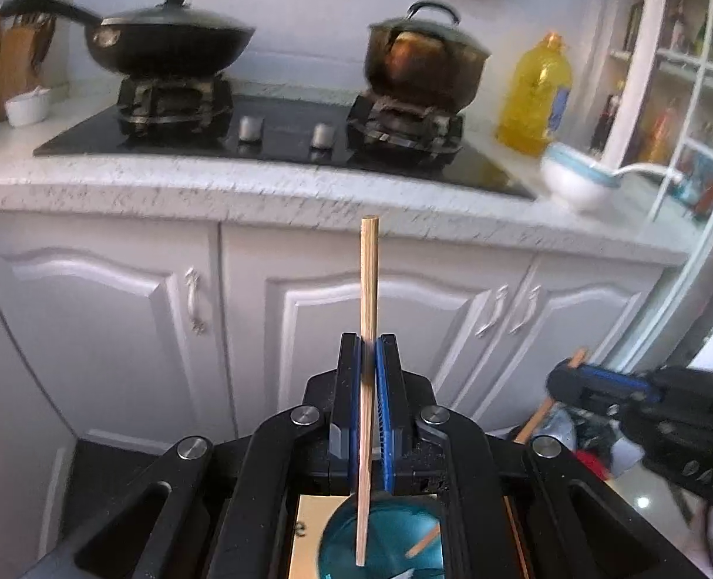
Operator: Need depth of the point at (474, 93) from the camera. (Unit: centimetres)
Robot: 56.7
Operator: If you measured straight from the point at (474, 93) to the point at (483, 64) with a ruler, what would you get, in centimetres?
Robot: 6.0
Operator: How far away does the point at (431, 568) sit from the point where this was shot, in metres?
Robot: 0.235
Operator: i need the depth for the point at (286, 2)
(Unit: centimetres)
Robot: 64.3
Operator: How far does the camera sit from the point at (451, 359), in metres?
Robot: 0.627
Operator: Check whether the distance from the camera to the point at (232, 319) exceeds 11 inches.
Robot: Yes
